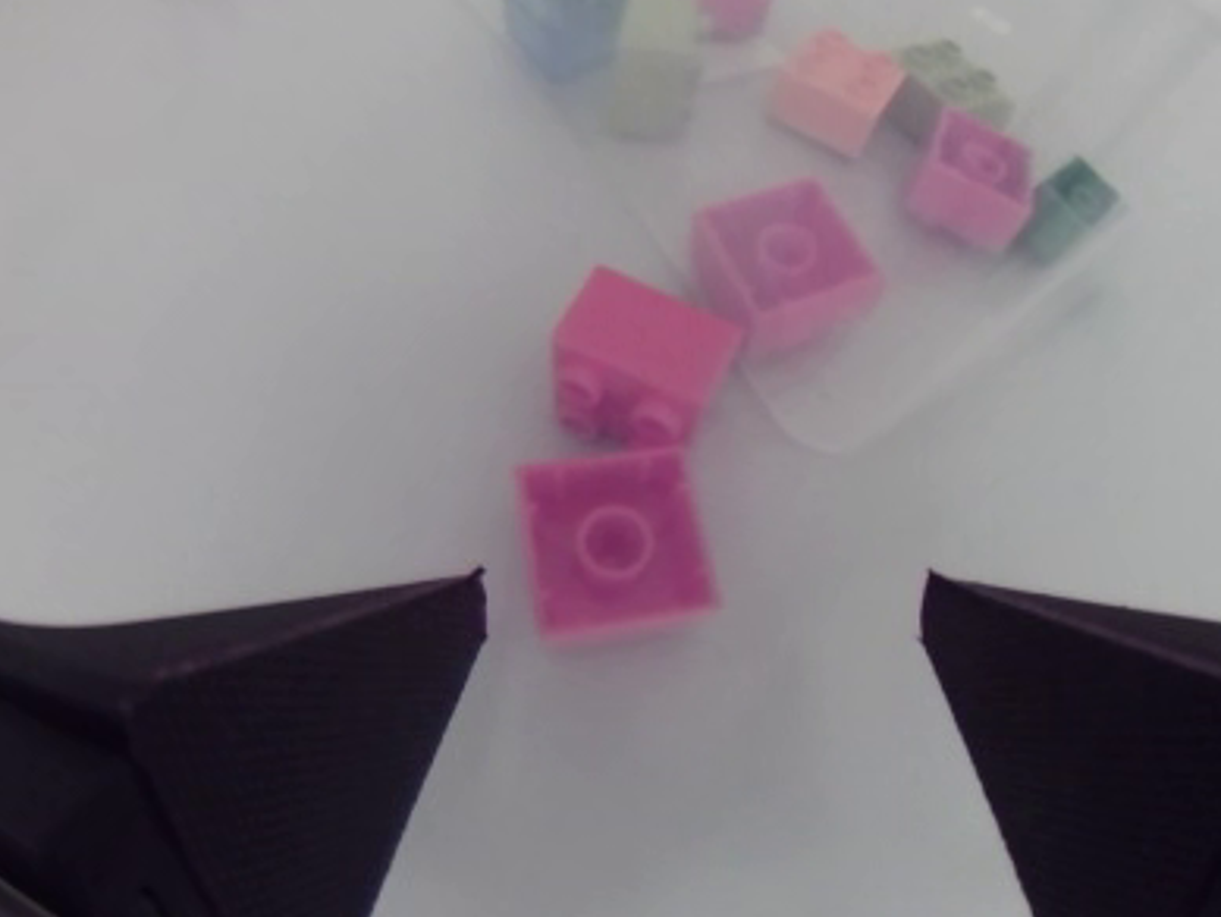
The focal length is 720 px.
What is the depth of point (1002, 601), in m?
0.08
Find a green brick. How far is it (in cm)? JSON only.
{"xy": [1071, 196], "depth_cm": 18.4}
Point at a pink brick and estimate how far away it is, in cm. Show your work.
Pixel: (604, 507)
Edges: (602, 455), (631, 632)
Size in the image = √((631 − 602)² + (632 − 455)²) = 179 px
True size ≈ 3.2 cm
Distance from the camera = focal length × true size / size in the image = 720 × 3.2 / 179 = 12.9 cm
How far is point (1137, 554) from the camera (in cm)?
16.4
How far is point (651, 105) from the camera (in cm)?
19.0
